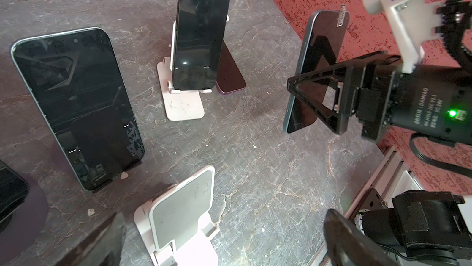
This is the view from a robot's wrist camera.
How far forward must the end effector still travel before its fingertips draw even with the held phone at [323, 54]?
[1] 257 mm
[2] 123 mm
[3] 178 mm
3

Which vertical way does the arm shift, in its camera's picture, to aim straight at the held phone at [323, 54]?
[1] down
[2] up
2

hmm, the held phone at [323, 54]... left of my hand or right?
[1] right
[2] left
1

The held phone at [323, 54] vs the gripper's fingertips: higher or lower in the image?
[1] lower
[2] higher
2

